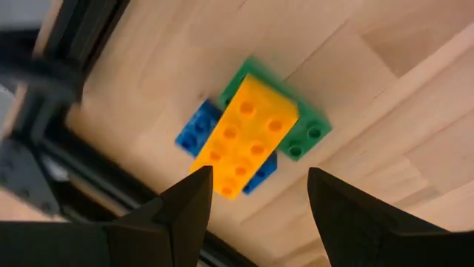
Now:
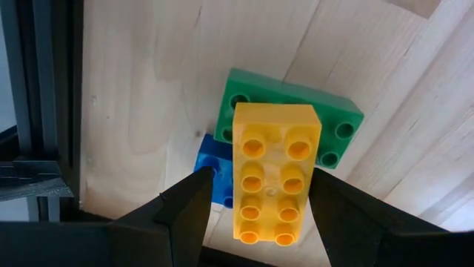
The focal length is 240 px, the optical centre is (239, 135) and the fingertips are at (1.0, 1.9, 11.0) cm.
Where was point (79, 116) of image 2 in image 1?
[105, 42]
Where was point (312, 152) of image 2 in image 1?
[282, 133]
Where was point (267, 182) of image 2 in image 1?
[239, 140]
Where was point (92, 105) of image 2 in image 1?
[121, 39]
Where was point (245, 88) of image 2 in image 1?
[255, 73]
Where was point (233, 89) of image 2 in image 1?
[246, 71]
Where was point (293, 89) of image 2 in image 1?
[290, 89]
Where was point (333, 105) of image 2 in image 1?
[314, 112]
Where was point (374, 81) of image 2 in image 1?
[348, 108]
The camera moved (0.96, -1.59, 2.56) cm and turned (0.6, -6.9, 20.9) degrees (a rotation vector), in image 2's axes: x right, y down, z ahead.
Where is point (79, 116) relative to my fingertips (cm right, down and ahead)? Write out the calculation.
Match in image 1: (105, 42)
Lens distortion: small
Corrected for the turn = (105, 42) rotated by (-0.6, 6.9, -20.9) degrees = (119, 96)
Shift in x = 119 - 79 = 40 px
Pixels from centre = 119 - 239 = -120 px
Depth = (focal length · move right - pixels from centre · move ahead) / shift = (240 · 0.96 - (-120) · 2.56) / 40 = (230.4 - (-307.2)) / 40 = 537.6 / 40 = 13.4 cm
Right of the camera = (x - centre x) · depth / focal length = (79 - 239) · 13.4 / 240 = -8.9 cm
Down from the camera = (y - centre y) · depth / focal length = (116 - 135) · 13.4 / 240 = -1.1 cm
From the fingertips = (right, down, depth) - fingertips = (-8.9, -1.1, 13.4) - (1.0, 1.9, 11.0) = (-9.9, -3.0, 2.4) cm
Between the fingers? no
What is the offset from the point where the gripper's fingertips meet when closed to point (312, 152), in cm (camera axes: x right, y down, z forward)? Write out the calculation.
Match in image 1: (282, 133)
Lens distortion: small
Corrected for the turn = (282, 133) rotated by (-0.6, 6.9, -20.9) degrees = (309, 114)
Shift in y = 114 - 152 = -38 px
Pixels from centre = 114 - 135 = -21 px
Depth = (focal length · move down - pixels from centre · move ahead) / shift = (240 · (-1.59) - (-21) · 2.56) / (-38) = (-381.6 - (-53.76)) / (-38) = -327.84 / (-38) = 8.6 cm
Right of the camera = (x - centre x) · depth / focal length = (312 - 239) · 8.6 / 240 = 2.6 cm
Down from the camera = (y - centre y) · depth / focal length = (152 - 135) · 8.6 / 240 = 0.6 cm
From the fingertips = (right, down, depth) - fingertips = (2.6, 0.6, 8.6) - (1.0, 1.9, 11.0) = (1.6, -1.3, -2.4) cm
Between the fingers? no
